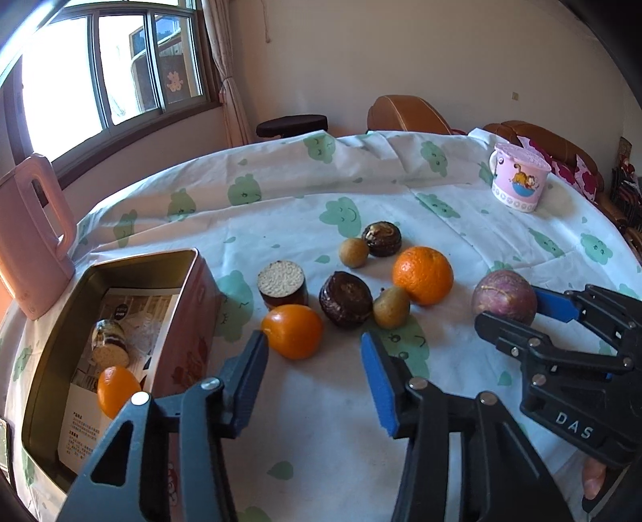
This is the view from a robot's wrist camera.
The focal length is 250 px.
range to the small orange at pixel (292,329) = 13.8 cm
viewer distance to the dark stool at pixel (292,125) = 165.1 cm
farther-by the sesame-topped cake at pixel (282,283) vs the open pink tin at pixel (188,305) = 2.4 cm
